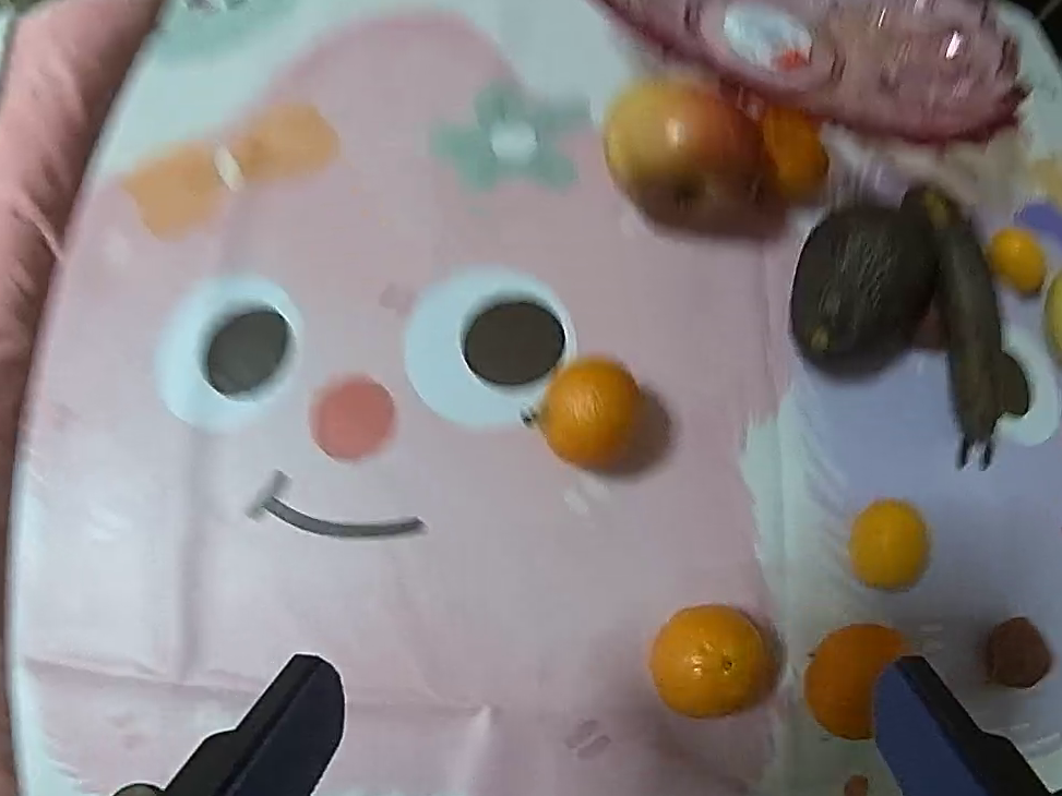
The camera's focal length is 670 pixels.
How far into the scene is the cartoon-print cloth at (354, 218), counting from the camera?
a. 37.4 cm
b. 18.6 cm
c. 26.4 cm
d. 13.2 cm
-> c
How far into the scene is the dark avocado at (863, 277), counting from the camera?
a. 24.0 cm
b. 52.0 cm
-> a
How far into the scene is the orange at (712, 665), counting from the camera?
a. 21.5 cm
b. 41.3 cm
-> a
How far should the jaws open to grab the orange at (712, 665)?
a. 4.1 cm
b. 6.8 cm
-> a
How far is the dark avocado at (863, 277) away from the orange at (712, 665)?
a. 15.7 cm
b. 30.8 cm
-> a
